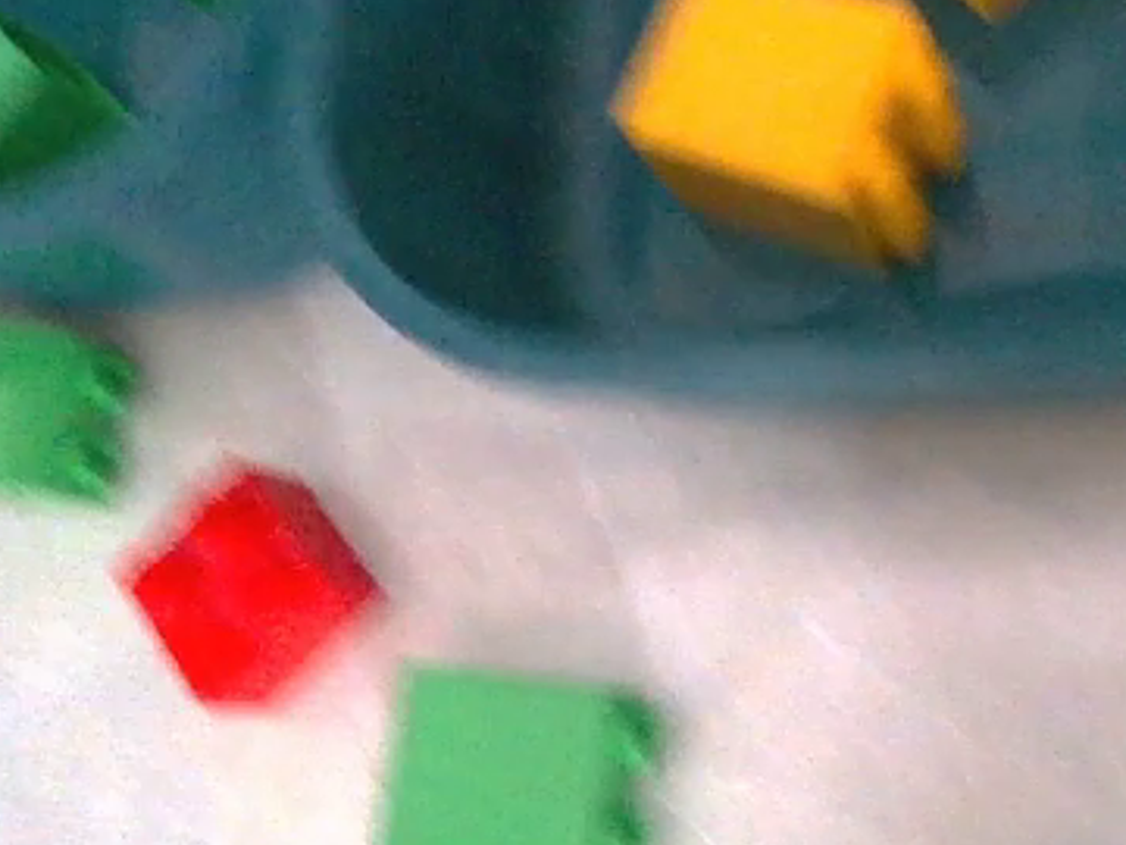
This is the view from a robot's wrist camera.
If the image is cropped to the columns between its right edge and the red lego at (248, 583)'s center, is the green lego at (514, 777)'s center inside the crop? Yes.
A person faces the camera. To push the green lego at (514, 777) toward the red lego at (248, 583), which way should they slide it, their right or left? Right.
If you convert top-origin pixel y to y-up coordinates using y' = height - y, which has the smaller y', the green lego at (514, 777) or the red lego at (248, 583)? The green lego.
